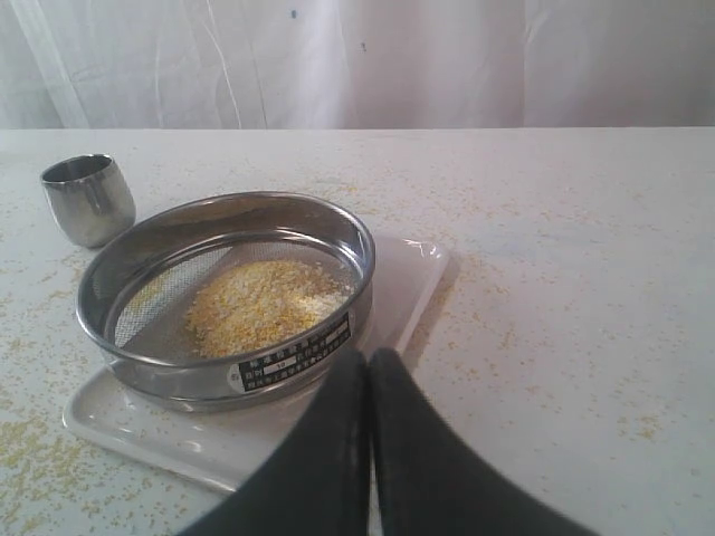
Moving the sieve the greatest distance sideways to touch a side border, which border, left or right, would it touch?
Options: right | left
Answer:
right
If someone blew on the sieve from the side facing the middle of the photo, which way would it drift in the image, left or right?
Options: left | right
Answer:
left
